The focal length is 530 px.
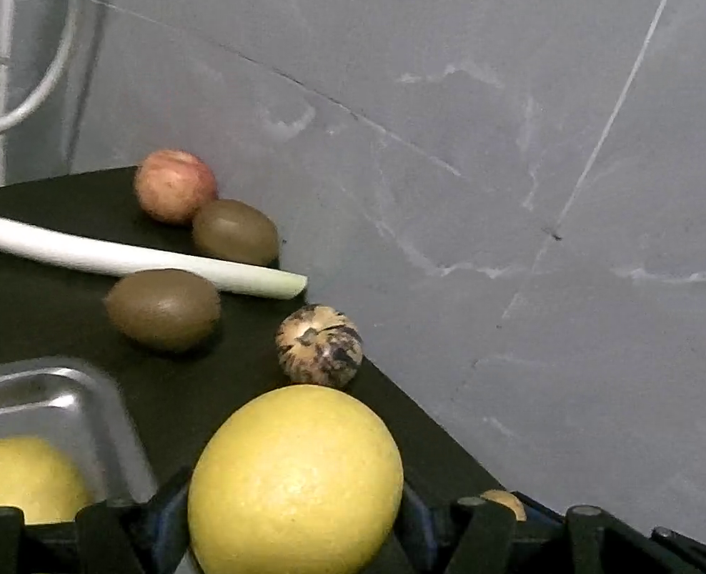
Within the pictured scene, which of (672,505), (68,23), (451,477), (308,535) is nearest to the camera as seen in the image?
(308,535)

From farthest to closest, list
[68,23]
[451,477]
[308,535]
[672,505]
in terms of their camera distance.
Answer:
[68,23]
[451,477]
[672,505]
[308,535]

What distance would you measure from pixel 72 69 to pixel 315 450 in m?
0.650

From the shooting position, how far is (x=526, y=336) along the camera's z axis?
0.934 ft

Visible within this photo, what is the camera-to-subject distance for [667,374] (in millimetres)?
233

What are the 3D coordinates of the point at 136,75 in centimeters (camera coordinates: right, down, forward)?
(-21.3, -22.3, 48.4)

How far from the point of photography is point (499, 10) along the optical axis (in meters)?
0.249

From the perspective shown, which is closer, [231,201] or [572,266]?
[572,266]

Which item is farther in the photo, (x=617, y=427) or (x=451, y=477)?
(x=451, y=477)

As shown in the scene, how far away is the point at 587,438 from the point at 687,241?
12.2 cm

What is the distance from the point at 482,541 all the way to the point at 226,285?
0.293 m

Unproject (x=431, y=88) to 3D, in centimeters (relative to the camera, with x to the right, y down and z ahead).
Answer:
(4.6, -11.4, 28.9)

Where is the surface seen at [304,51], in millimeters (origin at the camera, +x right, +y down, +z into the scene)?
(-30, -164, 342)

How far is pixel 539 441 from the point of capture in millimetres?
290

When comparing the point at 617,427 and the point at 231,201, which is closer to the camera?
the point at 617,427

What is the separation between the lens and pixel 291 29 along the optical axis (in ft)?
1.127

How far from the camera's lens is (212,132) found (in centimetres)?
42.4

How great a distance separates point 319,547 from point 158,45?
48.3 centimetres

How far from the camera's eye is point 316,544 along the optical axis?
0.104 metres

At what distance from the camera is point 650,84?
0.210 metres

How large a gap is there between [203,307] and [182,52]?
273 millimetres

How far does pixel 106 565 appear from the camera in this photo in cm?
7.2

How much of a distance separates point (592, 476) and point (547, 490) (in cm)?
3.3
